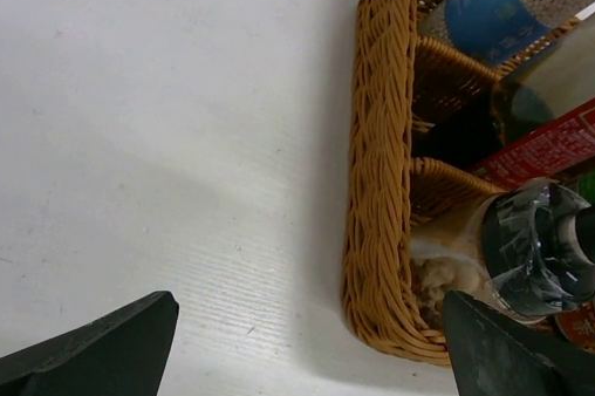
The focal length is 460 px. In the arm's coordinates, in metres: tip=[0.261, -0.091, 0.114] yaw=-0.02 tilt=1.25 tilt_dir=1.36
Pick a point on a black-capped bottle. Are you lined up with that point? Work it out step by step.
Black-capped bottle: pixel (566, 239)
Spot straight below the gripper: (215, 337)
Offset right in the image: about 0.104 m
Offset up in the image: about 0.031 m
Image right, in the arm's axes = (cos(yaw), sin(yaw)) = (cos(-0.02), sin(-0.02)) = (1.000, -0.020)
Image up, in the arm's axes = (-sin(yaw), cos(yaw)) = (0.020, 1.000)
Move = offset right * image right + offset up * image up = 0.104 * (1.000, -0.020) + 0.031 * (0.020, 1.000) = (0.105, 0.029) m
Goal = tip + move = (0.261, -0.091) + (0.105, 0.029) = (0.366, -0.062) m
Length of the move = sqrt(0.105^2 + 0.029^2) = 0.109 m
Lined up (within 0.02 m)? 0.109 >= 0.02, so no
